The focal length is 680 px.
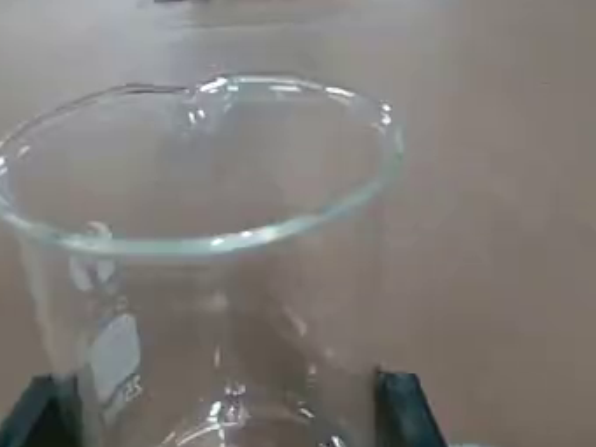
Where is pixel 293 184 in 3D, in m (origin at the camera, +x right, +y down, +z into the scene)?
(-0.001, -0.010, 0.169)

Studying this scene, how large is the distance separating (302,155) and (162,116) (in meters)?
0.035

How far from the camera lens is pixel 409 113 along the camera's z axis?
39.1 cm

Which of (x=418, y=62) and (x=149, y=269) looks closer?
(x=149, y=269)

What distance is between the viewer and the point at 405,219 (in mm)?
287

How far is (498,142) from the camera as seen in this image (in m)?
0.347

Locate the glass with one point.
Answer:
(198, 290)

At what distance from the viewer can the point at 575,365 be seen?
0.684ft

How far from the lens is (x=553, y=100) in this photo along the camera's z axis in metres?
0.394

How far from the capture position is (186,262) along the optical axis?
5.34 inches

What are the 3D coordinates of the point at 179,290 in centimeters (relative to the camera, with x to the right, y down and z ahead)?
(-2.4, 1.3, 14.0)

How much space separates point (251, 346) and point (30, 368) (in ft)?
0.314

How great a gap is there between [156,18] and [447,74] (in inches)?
12.80

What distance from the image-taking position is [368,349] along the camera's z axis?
0.691 feet

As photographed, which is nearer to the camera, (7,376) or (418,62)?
(7,376)

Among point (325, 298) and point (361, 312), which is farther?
point (361, 312)

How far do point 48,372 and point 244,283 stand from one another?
9.9cm

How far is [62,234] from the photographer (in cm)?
12.7
